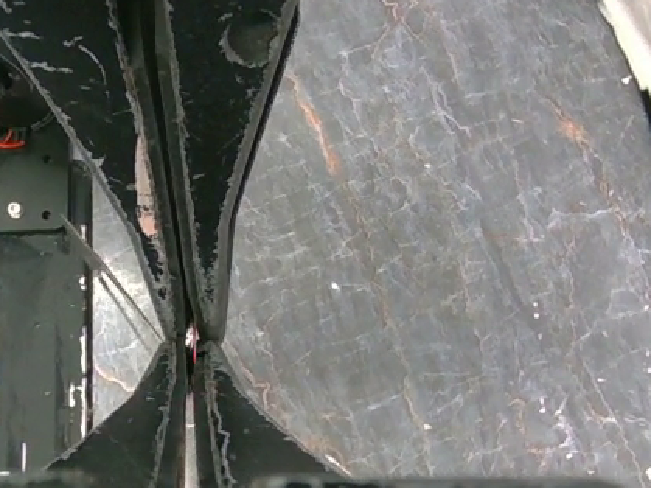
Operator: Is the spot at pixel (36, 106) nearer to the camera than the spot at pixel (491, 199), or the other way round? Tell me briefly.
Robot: The spot at pixel (36, 106), it seems.
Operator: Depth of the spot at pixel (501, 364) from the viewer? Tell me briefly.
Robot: 45.5 cm, roughly.
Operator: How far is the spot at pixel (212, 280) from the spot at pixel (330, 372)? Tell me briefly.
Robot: ~31.2 cm
